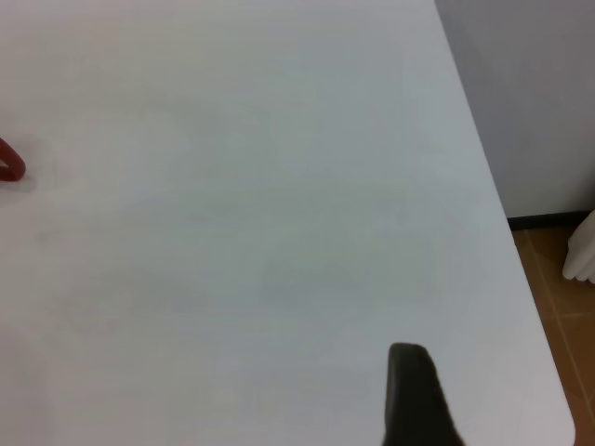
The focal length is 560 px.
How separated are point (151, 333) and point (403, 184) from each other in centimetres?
28.4

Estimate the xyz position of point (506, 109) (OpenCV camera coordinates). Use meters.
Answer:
(0.431, -0.240, 1.150)

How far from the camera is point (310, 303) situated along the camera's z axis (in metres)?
0.507

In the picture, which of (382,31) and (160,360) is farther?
(382,31)

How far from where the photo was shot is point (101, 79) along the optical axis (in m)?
0.625

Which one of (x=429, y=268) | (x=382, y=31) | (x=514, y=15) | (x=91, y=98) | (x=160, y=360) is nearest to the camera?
(x=160, y=360)

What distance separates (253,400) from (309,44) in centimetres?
41.6

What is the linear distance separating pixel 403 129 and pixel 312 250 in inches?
7.08

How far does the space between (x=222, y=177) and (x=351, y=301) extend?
0.595 feet

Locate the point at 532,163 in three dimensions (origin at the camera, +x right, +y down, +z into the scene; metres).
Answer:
(0.569, -0.154, 1.353)

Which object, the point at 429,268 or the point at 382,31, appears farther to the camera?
the point at 382,31

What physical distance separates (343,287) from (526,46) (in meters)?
0.702

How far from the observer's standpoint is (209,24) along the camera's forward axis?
26.63 inches

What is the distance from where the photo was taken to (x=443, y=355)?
48.9cm

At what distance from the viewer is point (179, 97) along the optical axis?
2.031 feet

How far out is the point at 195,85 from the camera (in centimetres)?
62.8

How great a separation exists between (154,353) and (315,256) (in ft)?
0.547

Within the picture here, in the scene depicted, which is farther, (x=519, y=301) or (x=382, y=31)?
(x=382, y=31)

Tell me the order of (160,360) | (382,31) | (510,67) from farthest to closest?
(510,67) → (382,31) → (160,360)

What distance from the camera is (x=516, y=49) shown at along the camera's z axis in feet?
3.269

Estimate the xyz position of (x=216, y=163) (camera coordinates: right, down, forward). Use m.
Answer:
(-0.078, -0.065, 0.577)

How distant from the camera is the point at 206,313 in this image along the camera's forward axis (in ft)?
1.632

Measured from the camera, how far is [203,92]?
62.3 cm
